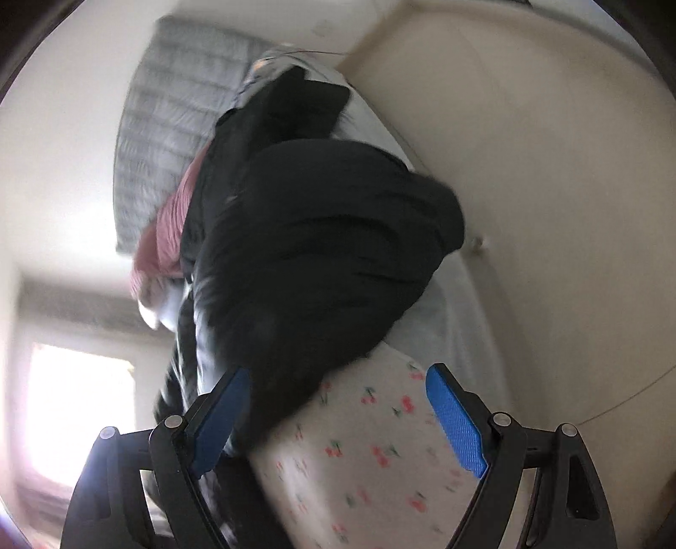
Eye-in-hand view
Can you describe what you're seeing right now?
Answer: I see dark, crumpled clothing or fabric piled on a bed with a cherry-patterned sheet, next to a pale floor, with a bright window in the background and my two gripper fingers with blue pads in front.
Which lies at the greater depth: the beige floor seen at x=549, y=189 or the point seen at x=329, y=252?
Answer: The farther one is the beige floor.
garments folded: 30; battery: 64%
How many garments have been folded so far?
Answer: 30 garments
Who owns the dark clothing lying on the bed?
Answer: I can't tell from the photo who owns it.
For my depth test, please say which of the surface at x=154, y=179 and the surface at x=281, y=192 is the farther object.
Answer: The surface at x=154, y=179, by depth.
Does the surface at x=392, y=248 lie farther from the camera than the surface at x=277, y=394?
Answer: yes
